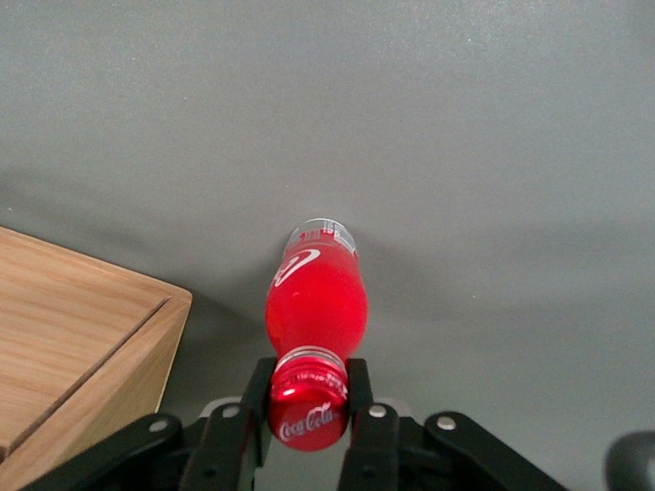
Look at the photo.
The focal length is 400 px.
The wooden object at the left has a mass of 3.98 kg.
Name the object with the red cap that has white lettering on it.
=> A Coca-Cola bottle
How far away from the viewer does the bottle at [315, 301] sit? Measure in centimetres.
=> 16.9 cm
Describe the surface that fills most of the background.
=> It is a plain, smooth grey surface.
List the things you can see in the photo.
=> A red bottle, a light wooden object with a corner in view, black gripper fingers and a dark rounded object at the right edge are in view.
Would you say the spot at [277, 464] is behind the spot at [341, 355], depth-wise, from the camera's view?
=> yep
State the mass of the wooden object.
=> 3.98 kg
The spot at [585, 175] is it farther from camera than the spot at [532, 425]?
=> nope
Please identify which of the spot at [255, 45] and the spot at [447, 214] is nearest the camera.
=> the spot at [255, 45]
